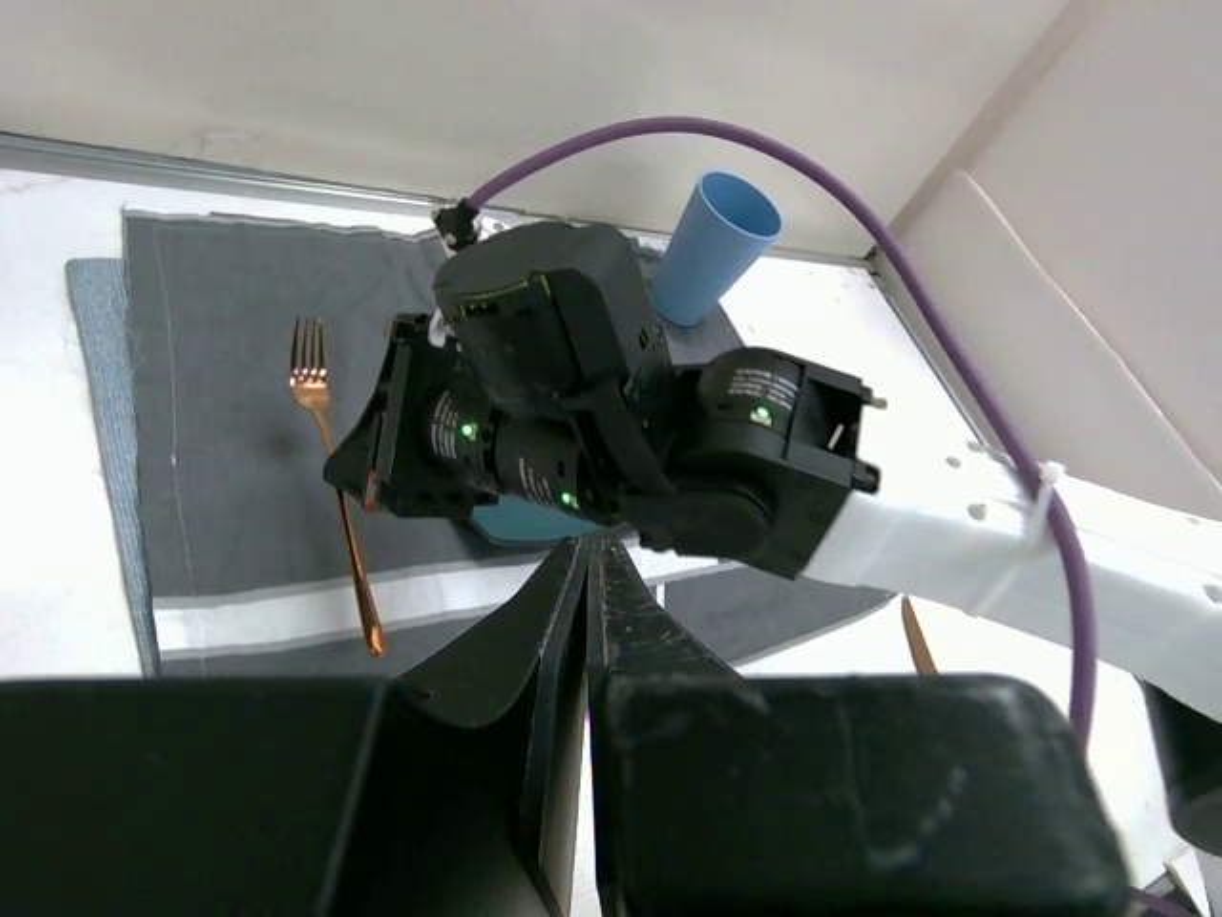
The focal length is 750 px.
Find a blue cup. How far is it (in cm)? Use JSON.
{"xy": [728, 228], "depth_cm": 62.8}
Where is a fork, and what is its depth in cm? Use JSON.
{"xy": [308, 367], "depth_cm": 49.3}
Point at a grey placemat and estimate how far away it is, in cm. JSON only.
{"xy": [235, 514], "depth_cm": 43.3}
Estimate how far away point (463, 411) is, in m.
0.34
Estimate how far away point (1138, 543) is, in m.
0.26
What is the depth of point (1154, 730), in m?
0.32
